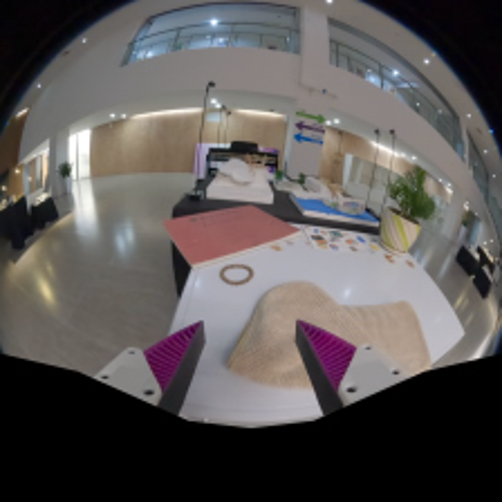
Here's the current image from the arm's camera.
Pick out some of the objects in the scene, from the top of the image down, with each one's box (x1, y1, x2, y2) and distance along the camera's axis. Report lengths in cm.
1. white pillow: [220, 159, 253, 184], 98.7 cm
2. potted green plant: [381, 166, 435, 253], 54.3 cm
3. blue folder: [296, 197, 379, 222], 92.9 cm
4. red folder: [164, 206, 300, 269], 52.3 cm
5. beige knit hat: [229, 282, 430, 388], 23.6 cm

